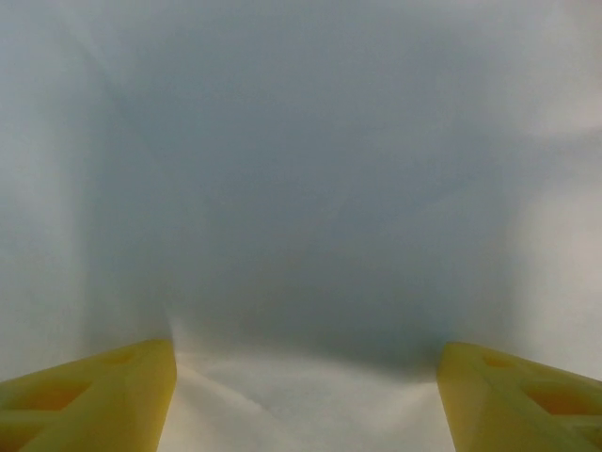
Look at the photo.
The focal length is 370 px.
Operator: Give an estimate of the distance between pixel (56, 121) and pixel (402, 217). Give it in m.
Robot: Pixel (402, 217) lies at a distance from pixel (56, 121) of about 0.082 metres.
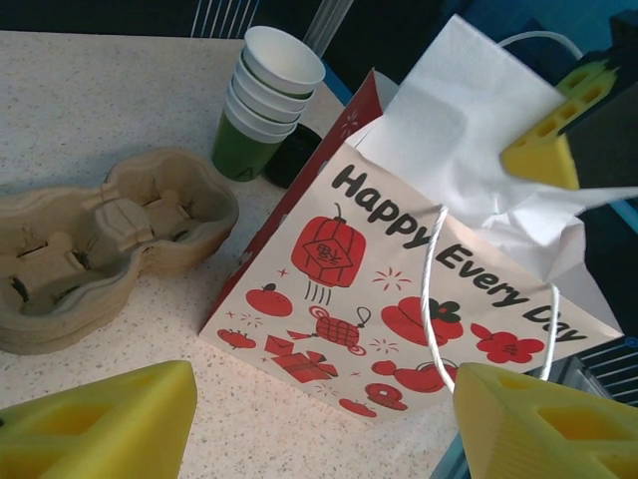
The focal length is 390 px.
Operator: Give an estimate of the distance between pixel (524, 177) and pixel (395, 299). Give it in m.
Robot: Pixel (395, 299) lies at a distance from pixel (524, 177) of about 0.108 metres.
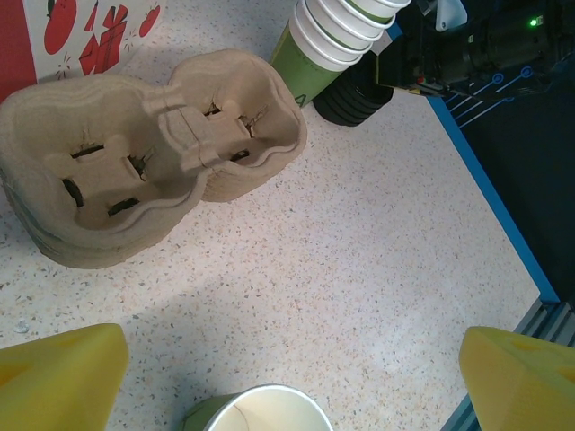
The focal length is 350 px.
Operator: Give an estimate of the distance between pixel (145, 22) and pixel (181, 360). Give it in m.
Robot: Pixel (181, 360) lies at a distance from pixel (145, 22) of about 0.328 metres.
